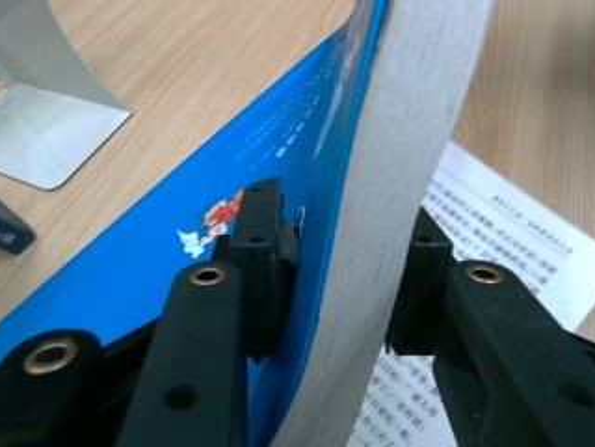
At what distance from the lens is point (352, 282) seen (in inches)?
3.06

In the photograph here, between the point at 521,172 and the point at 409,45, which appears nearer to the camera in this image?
the point at 409,45

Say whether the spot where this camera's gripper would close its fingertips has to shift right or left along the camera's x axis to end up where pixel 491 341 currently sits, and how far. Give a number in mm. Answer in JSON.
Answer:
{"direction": "right", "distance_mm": 18}

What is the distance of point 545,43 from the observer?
0.30 meters

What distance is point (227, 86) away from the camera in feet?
1.02

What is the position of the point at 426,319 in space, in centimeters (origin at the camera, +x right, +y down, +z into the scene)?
(2.7, 2.0, 8.5)

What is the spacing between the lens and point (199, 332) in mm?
60

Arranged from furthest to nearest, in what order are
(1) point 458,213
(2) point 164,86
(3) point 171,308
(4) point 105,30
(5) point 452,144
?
(4) point 105,30
(2) point 164,86
(5) point 452,144
(1) point 458,213
(3) point 171,308

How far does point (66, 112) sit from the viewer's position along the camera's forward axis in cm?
30.9

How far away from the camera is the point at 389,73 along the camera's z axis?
6.7cm

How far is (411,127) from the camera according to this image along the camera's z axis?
70mm

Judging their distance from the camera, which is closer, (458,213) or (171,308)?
(171,308)

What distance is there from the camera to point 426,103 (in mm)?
69

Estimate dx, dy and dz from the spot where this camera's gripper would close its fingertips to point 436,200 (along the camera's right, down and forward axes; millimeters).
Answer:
(69, -20, 117)

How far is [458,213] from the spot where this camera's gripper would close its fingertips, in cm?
13.6

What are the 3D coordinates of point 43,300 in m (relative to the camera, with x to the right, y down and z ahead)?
(-0.135, 0.041, 0.213)

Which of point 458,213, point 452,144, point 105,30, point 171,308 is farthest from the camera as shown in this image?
point 105,30

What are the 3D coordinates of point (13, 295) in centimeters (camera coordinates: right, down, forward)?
(-15.7, 4.0, 22.0)

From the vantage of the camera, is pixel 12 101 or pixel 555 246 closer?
pixel 555 246

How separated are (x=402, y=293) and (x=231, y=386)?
1.80 inches

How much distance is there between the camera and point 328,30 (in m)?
0.34

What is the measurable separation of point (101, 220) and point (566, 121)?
298 mm

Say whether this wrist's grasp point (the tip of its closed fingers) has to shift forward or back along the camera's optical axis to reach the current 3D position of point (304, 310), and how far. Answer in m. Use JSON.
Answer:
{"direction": "back", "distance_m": 0.031}

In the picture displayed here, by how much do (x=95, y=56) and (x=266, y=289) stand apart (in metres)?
0.36

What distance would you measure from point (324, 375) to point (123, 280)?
0.543 ft

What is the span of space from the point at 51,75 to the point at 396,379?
1.071 feet

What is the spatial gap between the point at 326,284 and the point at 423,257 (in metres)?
0.02
